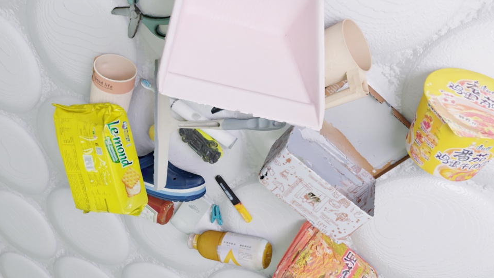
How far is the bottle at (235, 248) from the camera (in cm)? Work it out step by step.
Edge pixels: (188, 239), (272, 257)
Real size ~ 18.8 cm
Apparent size = sqrt((272 - 188)**2 + (257 - 239)**2) = 86 px
Focal length ~ 480 px
Depth = focal length * real size / apparent size = 480 * 18.8 / 86 = 104.9 cm
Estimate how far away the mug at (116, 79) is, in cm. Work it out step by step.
Edge pixels: (117, 54), (106, 102)
Real size ~ 9.8 cm
Apparent size = sqrt((117 - 106)**2 + (102 - 54)**2) = 49 px
Depth = focal length * real size / apparent size = 480 * 9.8 / 49 = 96.0 cm
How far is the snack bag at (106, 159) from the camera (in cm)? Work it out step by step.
Edge pixels: (87, 104), (114, 213)
Real size ~ 22.2 cm
Apparent size = sqrt((114 - 87)**2 + (213 - 104)**2) = 112 px
Depth = focal length * real size / apparent size = 480 * 22.2 / 112 = 95.1 cm
